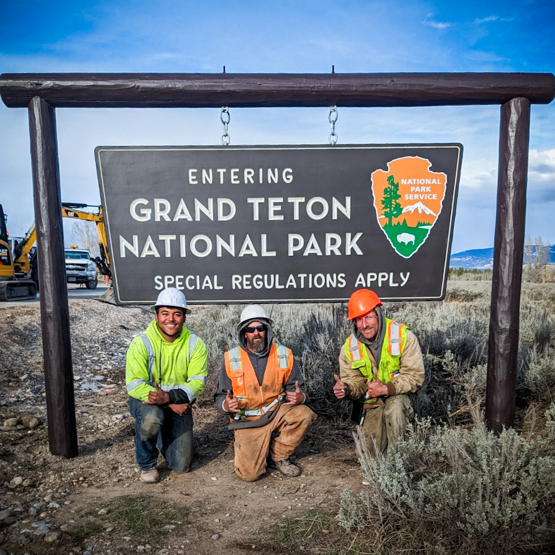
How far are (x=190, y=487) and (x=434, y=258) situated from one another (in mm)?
2832

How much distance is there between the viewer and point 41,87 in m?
3.90

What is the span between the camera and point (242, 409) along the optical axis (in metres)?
4.12

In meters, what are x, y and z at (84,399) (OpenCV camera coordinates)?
(-2.54, 1.60, 6.37)

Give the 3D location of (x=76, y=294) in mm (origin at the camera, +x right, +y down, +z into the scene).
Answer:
(-8889, 734, 21328)

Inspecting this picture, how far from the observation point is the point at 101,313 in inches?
533

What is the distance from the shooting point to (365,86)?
13.1 ft

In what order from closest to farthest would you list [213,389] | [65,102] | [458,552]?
[458,552], [65,102], [213,389]

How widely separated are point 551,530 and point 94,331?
9980mm

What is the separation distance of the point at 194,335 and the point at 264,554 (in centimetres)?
191

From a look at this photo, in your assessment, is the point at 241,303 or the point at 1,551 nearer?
the point at 1,551

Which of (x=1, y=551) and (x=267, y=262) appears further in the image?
(x=267, y=262)

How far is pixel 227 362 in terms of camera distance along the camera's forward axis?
4.11 meters

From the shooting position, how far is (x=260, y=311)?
4.07m

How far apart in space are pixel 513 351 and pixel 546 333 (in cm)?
347

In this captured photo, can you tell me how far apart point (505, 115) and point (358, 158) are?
126 cm

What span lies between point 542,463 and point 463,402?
2466mm

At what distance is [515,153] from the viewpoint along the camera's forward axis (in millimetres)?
4012

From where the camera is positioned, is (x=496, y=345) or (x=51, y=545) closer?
(x=51, y=545)

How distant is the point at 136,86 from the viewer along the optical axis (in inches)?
154

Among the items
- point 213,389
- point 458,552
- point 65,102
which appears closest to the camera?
point 458,552

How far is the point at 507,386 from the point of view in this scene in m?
4.15

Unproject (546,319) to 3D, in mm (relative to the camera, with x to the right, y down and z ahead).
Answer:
(4475, 706, 8023)
